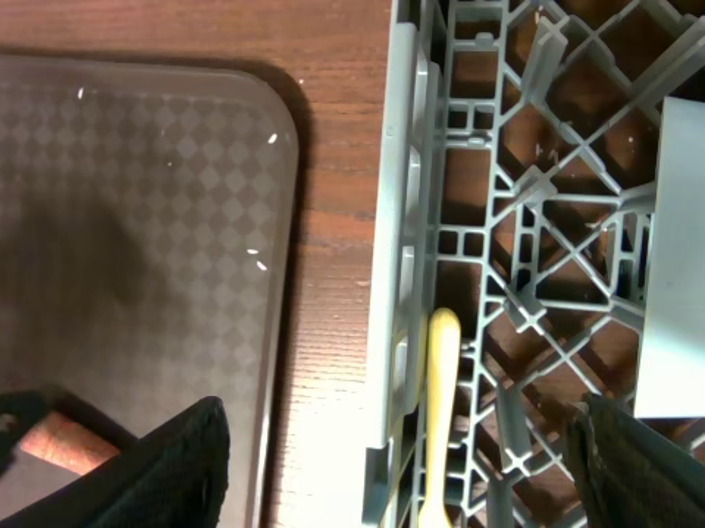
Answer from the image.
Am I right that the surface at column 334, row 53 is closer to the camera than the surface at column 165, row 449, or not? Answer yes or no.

no

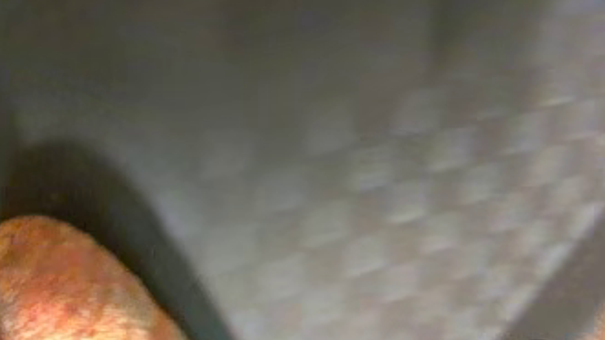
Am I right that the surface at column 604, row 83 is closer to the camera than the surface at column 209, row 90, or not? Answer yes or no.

no

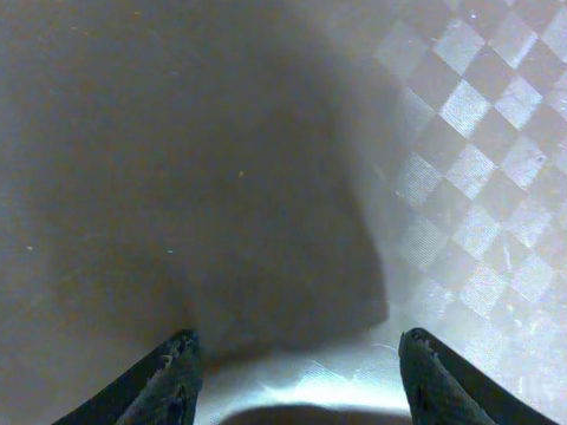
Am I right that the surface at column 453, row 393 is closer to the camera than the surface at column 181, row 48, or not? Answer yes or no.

yes

